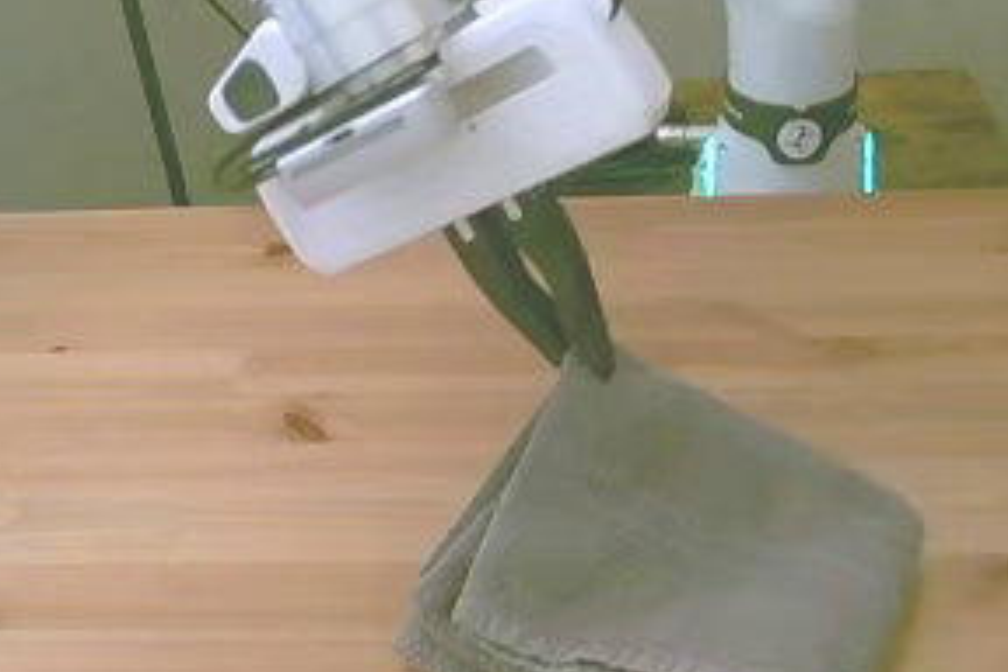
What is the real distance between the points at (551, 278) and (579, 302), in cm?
2.3
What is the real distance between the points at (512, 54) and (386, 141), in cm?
7.9
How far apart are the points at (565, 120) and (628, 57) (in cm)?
3.7
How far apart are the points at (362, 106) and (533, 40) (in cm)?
8.5
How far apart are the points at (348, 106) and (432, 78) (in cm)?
4.6
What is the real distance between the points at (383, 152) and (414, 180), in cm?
1.9
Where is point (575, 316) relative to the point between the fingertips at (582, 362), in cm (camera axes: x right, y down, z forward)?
-0.3, -2.2, -2.1
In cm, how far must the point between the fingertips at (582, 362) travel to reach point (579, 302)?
3.2
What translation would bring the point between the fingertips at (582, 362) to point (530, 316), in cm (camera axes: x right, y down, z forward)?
-2.5, -2.2, -1.6
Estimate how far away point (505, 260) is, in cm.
63.4
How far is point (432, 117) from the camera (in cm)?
60.2
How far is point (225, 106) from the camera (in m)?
0.617
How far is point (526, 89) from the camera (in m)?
0.577
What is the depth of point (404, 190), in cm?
62.3
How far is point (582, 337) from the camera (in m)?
0.641
